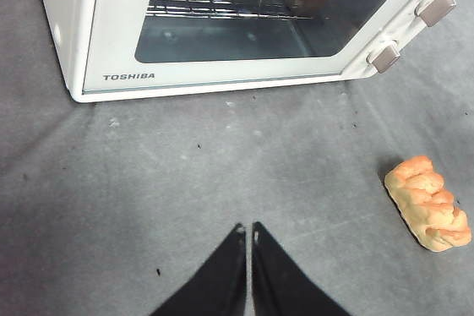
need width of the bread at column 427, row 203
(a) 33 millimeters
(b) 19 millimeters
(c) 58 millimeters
c
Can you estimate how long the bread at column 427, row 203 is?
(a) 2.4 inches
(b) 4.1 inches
b
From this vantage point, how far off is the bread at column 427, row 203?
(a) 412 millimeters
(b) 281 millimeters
a
